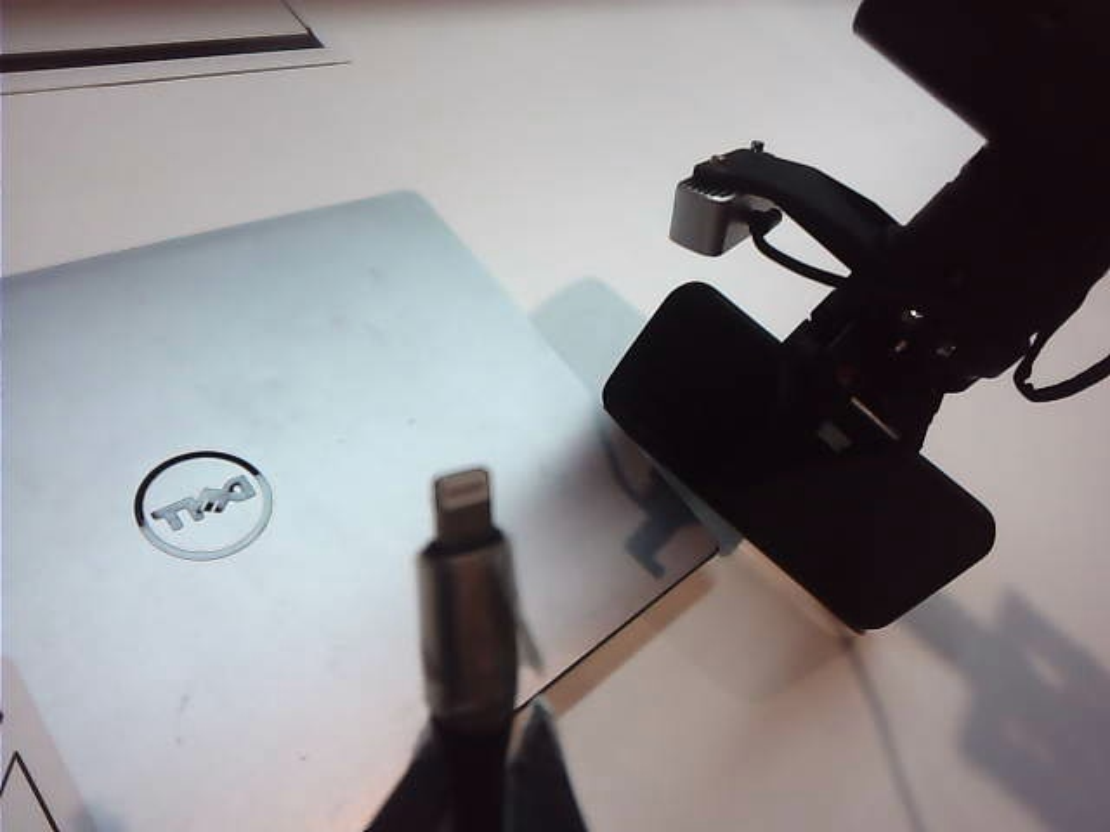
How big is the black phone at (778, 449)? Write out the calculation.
Physical size ≈ 16.2 cm
Endpoints: (641, 334), (941, 586)
Size in pixels = √((941 − 641)² + (586 − 334)²) = 392 px
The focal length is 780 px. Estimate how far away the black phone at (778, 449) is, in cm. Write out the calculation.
Depth = focal length × physical size / size in pixels = 780 × 16.2 / 392 = 32.2 cm
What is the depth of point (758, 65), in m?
0.680
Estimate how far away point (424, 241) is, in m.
0.371
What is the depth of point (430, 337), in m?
0.337
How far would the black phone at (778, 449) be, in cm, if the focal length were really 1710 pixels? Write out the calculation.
Depth = focal length × physical size / size in pixels = 1710 × 16.2 / 392 = 70.7 cm
